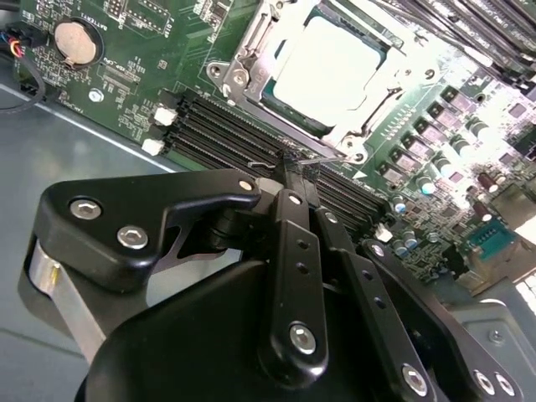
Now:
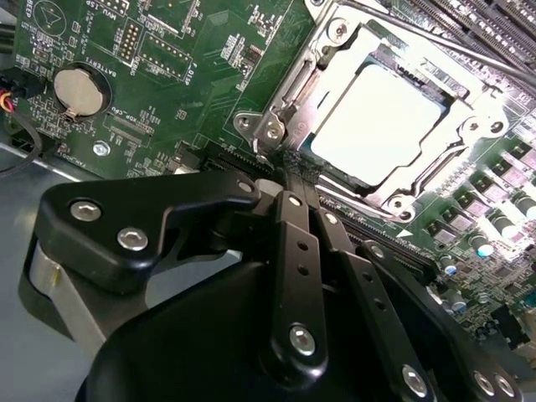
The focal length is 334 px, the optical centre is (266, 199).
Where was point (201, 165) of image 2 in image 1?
[178, 105]
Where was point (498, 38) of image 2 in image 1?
out of view
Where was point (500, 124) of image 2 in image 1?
[432, 71]
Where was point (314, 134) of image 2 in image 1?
[275, 81]
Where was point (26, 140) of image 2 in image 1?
[32, 85]
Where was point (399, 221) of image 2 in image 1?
[354, 162]
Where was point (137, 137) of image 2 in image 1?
[126, 85]
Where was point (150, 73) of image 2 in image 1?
[135, 27]
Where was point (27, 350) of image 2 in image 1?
hidden
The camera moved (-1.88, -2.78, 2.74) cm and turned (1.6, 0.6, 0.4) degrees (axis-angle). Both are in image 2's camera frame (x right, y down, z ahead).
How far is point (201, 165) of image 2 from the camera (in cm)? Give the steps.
Match in image 1: (178, 105)
Lens distortion: small
With the camera's turn undone = (178, 105) rotated by (-1.6, -0.6, -0.4) degrees = (174, 115)
Parallax in y = 115 - 165 = -50 px
Pixels from centre = 115 - 199 = -84 px
Depth = (focal length × move down - pixels from centre × move ahead) / parallax = (334 × (-2.78) - (-84) × 2.74) / (-50) = (-928.52 - (-230.16)) / (-50) = -698.36 / (-50) = 14.0 cm
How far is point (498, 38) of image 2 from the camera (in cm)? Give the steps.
Match in image 1: out of view, so can't triangulate
Depth by eye ≈ 12.2 cm
